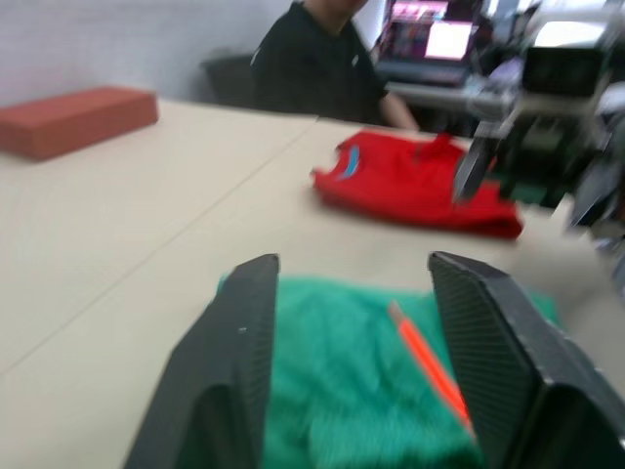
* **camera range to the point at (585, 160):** 237 mm
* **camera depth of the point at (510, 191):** 265 mm
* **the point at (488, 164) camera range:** 261 mm
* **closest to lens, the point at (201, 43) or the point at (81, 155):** the point at (81, 155)
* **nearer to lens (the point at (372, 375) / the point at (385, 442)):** the point at (385, 442)
